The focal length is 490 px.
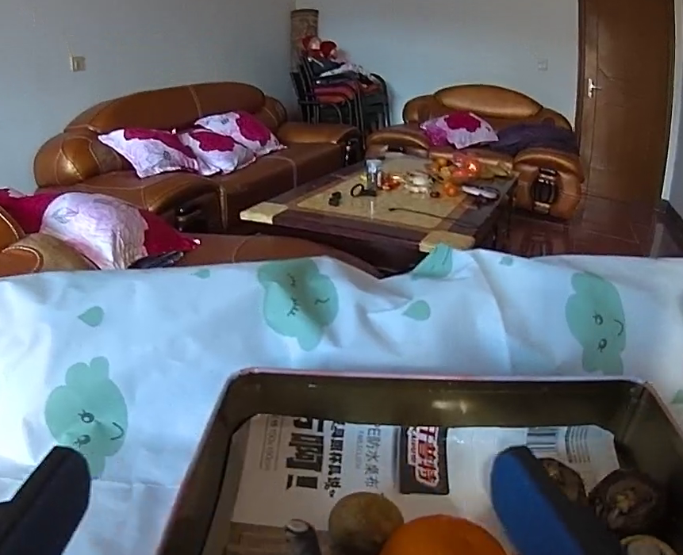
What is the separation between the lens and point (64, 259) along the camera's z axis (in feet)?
3.148

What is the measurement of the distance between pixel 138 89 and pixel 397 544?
3203 mm

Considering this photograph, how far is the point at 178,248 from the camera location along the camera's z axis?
1.428 metres

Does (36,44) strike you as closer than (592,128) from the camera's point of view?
Yes

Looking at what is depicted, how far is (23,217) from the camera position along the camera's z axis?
114.3cm

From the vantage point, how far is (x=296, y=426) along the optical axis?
0.217 meters

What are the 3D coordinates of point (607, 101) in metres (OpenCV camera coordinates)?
(2.324, -1.536, 3.557)

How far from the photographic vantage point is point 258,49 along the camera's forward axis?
12.457 feet

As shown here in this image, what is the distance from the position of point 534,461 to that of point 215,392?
0.164 m

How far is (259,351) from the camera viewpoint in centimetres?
23.3

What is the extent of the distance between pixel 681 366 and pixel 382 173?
1.877 meters

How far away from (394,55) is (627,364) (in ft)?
14.268

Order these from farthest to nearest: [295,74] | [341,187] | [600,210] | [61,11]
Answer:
[295,74]
[600,210]
[61,11]
[341,187]

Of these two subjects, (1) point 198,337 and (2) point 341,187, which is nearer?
(1) point 198,337

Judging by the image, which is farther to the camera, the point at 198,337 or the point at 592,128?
the point at 592,128

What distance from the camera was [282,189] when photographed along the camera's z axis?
8.770ft

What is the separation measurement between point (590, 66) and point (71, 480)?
448.6cm

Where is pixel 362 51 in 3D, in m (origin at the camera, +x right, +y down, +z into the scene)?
(0.238, -2.086, 4.154)

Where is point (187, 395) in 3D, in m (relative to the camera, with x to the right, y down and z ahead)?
(-0.074, 0.057, 0.221)

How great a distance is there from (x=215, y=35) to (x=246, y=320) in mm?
3700

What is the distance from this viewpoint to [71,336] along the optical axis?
22.1cm

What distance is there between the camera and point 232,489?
7.58 inches

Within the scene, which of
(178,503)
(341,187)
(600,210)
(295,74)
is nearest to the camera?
(178,503)
